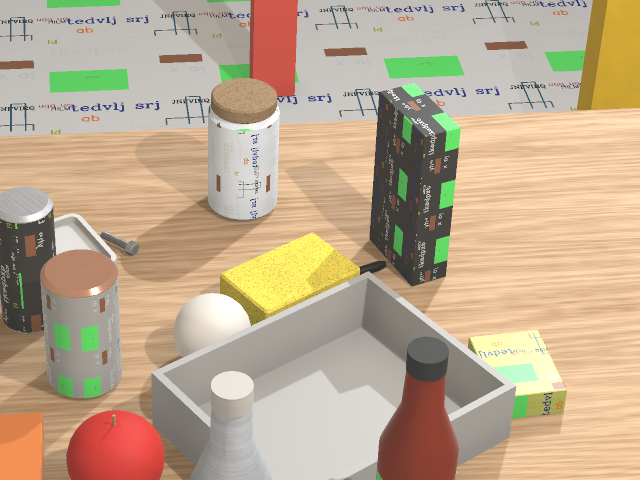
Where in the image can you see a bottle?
(420, 420)

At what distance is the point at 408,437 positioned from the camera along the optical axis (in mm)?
1285

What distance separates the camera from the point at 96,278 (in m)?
1.488

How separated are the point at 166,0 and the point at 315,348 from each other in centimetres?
226.3

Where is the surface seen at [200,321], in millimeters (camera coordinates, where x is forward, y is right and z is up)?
(1540, -105, -72)

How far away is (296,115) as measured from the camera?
11.200 feet

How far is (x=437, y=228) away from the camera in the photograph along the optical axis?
5.458 feet

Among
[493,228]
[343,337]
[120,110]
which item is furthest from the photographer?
[120,110]

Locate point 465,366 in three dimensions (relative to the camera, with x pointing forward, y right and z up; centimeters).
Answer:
(152.9, 12.7, -11.0)

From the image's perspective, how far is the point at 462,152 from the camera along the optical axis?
6.182ft

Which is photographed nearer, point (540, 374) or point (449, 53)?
point (540, 374)

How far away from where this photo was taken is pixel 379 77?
11.612 ft

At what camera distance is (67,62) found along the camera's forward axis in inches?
139.40

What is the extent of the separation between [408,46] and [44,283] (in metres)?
2.242

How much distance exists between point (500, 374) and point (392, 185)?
254 mm

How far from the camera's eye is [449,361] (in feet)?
5.073

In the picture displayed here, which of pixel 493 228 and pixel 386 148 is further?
pixel 493 228

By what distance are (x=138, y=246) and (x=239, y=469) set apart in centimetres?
51.2

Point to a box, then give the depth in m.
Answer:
(413, 183), 1.633 m
